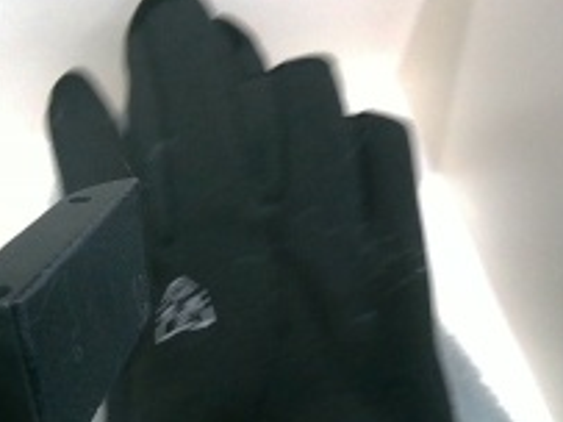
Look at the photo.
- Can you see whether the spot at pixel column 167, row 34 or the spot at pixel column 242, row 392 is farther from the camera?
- For the spot at pixel column 167, row 34 versus the spot at pixel column 242, row 392, the deeper object is the spot at pixel column 167, row 34.
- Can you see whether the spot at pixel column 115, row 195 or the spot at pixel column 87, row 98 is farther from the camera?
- For the spot at pixel column 115, row 195 versus the spot at pixel column 87, row 98, the deeper object is the spot at pixel column 87, row 98.
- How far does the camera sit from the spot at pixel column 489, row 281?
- The depth of the spot at pixel column 489, row 281 is 23.8 cm.
